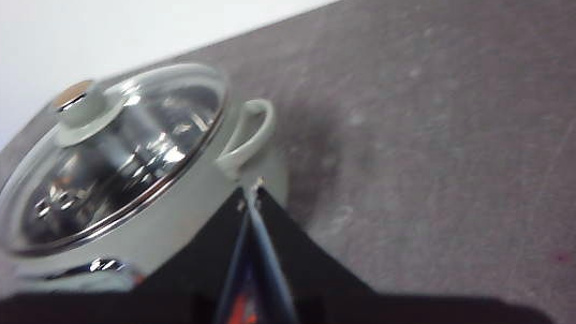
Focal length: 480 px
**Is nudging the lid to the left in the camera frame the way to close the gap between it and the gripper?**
No.

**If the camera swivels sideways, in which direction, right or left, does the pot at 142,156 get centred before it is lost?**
Left.

